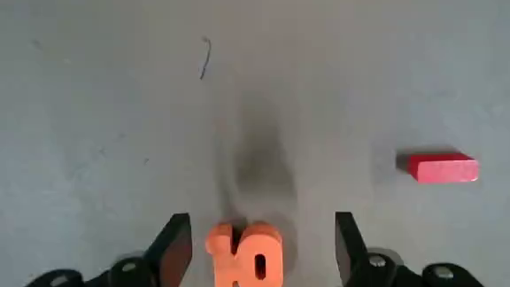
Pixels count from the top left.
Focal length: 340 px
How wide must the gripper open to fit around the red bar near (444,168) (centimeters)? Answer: 1.5 cm
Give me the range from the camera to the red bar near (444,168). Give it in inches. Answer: Around 6.8 in.
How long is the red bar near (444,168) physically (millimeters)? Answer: I'd guess 34 mm.
